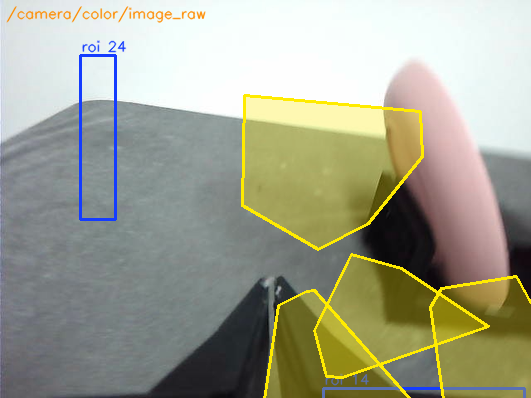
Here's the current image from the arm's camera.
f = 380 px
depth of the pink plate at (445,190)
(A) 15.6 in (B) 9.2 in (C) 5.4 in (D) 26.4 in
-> (B) 9.2 in
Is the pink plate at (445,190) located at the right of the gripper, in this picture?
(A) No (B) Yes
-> (B) Yes
